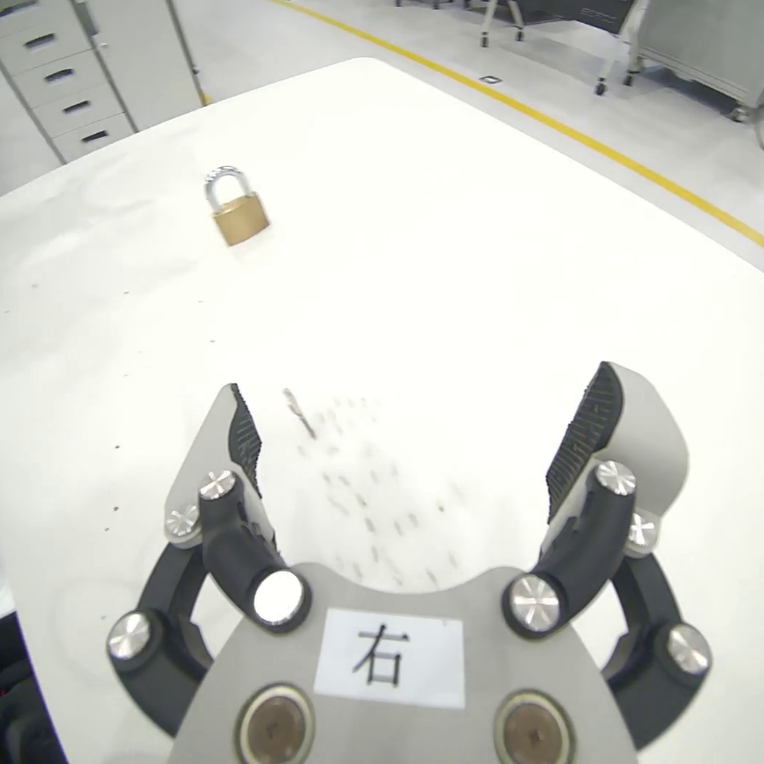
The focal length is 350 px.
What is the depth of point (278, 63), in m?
2.367
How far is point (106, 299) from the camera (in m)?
0.288
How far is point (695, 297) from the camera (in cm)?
28.1
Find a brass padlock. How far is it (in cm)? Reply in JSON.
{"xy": [239, 218], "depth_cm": 30.4}
